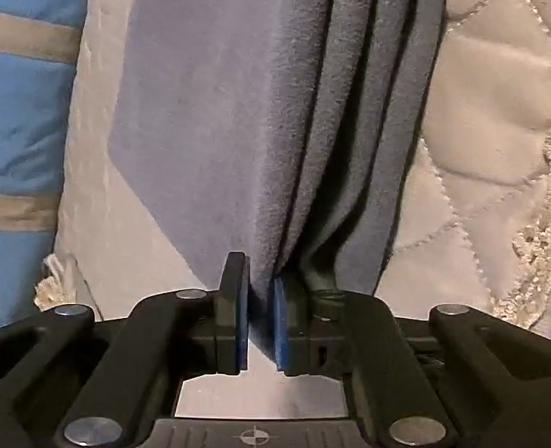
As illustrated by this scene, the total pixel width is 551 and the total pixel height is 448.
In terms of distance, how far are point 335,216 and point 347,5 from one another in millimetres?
56

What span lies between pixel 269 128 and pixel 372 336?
0.061m

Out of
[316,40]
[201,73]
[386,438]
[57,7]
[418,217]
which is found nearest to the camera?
[386,438]

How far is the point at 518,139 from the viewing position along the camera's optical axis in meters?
0.128

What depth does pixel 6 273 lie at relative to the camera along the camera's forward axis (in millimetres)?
601

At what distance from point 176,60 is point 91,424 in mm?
154

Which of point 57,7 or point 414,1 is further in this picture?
point 57,7

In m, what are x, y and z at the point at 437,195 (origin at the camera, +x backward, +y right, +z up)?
(-0.148, 0.045, 0.007)

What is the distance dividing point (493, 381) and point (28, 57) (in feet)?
1.917

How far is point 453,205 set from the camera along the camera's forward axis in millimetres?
145

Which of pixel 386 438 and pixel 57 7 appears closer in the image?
pixel 386 438

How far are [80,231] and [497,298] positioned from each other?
1.617 ft

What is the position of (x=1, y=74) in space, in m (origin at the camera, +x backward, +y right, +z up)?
(-0.529, -0.298, 0.155)

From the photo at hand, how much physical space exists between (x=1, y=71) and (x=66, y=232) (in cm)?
19.8

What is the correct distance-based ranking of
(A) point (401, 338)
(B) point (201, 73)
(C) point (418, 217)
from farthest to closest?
(B) point (201, 73) → (C) point (418, 217) → (A) point (401, 338)

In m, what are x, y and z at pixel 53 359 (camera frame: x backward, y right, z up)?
(-0.081, -0.035, -0.022)

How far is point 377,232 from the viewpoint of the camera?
0.160 meters

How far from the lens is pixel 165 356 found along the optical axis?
8.6 centimetres

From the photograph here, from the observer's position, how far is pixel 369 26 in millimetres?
130

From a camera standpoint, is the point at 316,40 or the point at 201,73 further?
the point at 201,73

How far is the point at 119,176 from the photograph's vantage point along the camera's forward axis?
43.5 centimetres

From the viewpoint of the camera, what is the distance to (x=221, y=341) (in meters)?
0.101

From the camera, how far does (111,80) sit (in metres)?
0.462
